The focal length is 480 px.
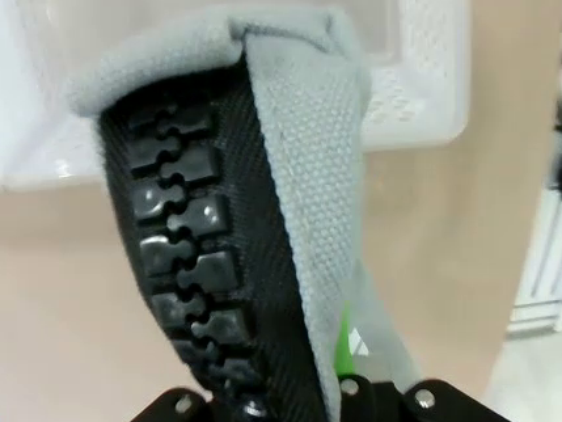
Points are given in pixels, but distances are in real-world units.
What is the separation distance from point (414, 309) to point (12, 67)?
0.32 meters

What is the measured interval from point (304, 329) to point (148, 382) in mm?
389

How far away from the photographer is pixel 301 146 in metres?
0.07

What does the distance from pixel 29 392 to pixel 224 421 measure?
0.45 meters

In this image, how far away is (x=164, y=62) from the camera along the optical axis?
0.06 meters

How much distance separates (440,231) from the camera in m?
0.31

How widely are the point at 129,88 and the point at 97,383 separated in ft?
1.40

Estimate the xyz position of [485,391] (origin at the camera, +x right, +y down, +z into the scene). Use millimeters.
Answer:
(204, 179, 421)

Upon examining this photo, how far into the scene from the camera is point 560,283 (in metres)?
0.53

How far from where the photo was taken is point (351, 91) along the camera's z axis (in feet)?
0.26

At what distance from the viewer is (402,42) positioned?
0.749 ft

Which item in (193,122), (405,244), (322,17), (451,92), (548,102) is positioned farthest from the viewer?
(405,244)

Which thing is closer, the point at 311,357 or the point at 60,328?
the point at 311,357

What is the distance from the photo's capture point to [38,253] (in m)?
0.33

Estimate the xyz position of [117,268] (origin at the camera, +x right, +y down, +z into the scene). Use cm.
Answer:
(-11.9, 4.2, 33.2)

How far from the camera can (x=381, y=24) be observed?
0.23 m

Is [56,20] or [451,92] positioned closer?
[451,92]

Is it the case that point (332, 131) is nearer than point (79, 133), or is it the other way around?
point (332, 131)

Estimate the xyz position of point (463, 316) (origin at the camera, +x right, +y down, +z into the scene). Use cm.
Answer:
(14.6, 8.5, 35.7)

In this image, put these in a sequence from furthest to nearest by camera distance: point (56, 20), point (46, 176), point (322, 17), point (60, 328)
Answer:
1. point (60, 328)
2. point (56, 20)
3. point (46, 176)
4. point (322, 17)

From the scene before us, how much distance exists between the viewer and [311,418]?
75 millimetres

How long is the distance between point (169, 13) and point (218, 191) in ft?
0.66
